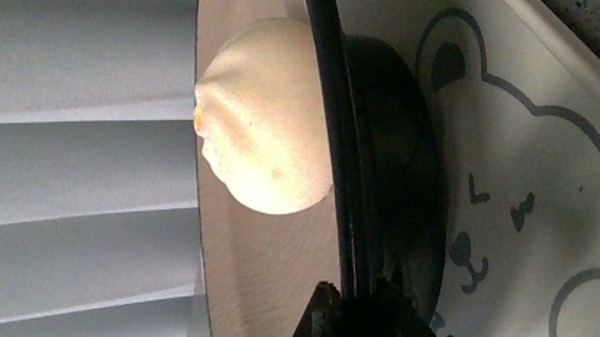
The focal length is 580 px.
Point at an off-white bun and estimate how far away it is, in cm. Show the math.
Pixel: (258, 119)
Opposite edges: (247, 28), (271, 213)
Apparent size = √((271 - 247)² + (213 - 28)²) = 187 px
Actual size ≈ 5.4 cm
Depth = focal length · actual size / apparent size = 580 · 5.4 / 187 = 16.7 cm
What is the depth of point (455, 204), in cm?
16.3
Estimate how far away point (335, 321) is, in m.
0.086
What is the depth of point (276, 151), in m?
0.155
